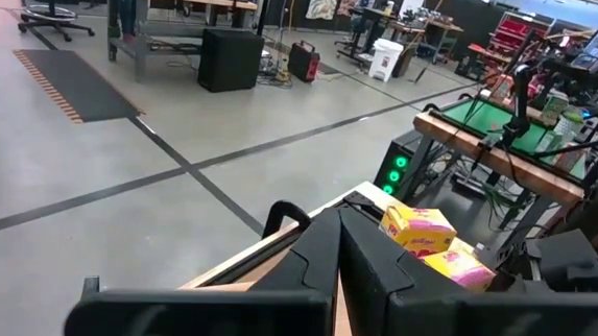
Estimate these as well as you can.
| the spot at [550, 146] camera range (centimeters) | 155.0 |
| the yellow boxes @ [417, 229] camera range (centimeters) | 36.4 |
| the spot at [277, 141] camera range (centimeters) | 292.8 |
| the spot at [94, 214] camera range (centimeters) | 175.1 |
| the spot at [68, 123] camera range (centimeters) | 235.8 |
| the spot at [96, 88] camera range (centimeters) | 290.8 |
